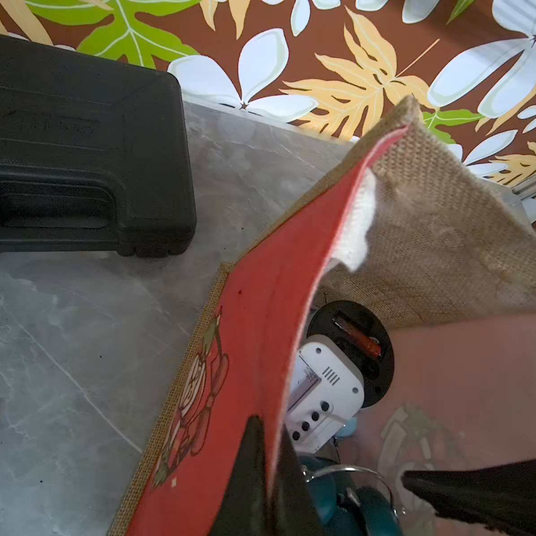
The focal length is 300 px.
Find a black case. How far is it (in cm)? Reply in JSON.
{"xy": [19, 146], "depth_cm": 24.0}
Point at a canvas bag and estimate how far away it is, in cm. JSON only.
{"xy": [457, 263], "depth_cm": 18.2}
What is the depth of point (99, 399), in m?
0.258
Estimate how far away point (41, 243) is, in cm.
25.1
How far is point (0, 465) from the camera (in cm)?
22.0
